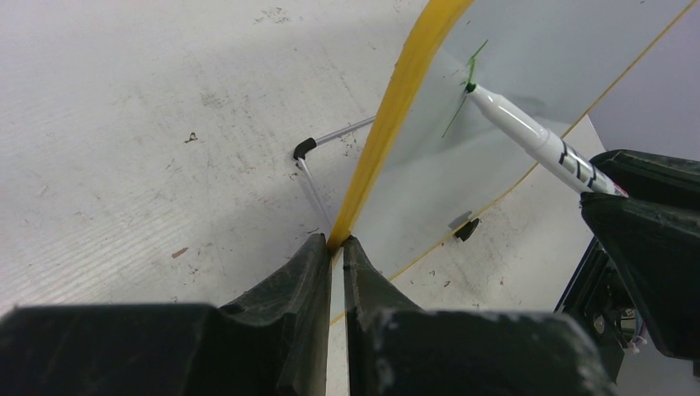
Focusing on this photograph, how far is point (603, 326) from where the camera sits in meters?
0.541

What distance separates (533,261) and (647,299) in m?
0.390

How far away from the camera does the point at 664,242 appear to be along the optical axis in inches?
4.55

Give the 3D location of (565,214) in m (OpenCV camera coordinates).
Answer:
(0.344, 0.018, 0.560)

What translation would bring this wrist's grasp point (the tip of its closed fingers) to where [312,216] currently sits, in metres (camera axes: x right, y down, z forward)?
(-0.028, -0.004, 0.182)

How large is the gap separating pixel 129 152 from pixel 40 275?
0.322 ft

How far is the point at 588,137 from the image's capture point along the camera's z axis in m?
0.661

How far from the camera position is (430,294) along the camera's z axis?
1.265 ft

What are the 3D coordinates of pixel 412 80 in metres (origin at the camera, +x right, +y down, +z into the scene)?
(0.015, -0.029, 0.085)

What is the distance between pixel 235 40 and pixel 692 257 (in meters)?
0.346

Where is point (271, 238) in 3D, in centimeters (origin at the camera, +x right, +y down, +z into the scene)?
(-6.5, 3.1, 30.7)

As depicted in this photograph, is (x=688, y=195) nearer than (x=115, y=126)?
Yes

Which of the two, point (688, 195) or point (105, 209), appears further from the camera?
point (105, 209)

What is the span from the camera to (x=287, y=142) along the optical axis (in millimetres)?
334

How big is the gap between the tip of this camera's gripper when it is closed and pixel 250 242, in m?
0.167

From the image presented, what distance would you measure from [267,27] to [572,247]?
53.3cm

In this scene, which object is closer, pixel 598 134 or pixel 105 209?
pixel 105 209

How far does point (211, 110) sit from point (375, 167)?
24.0 centimetres

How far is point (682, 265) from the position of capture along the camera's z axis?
0.391ft

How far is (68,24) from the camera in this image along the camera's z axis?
260 millimetres

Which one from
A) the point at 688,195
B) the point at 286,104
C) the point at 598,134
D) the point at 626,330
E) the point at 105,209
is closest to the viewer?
the point at 688,195

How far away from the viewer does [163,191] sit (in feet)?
0.888

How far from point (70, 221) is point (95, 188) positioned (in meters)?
0.027

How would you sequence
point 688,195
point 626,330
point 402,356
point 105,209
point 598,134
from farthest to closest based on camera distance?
point 598,134 > point 626,330 > point 105,209 > point 688,195 > point 402,356

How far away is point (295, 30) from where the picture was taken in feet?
1.194

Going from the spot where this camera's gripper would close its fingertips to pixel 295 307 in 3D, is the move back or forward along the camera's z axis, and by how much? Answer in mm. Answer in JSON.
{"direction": "back", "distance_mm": 74}

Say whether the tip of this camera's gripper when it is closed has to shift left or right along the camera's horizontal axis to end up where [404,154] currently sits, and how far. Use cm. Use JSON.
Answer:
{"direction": "right", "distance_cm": 2.7}
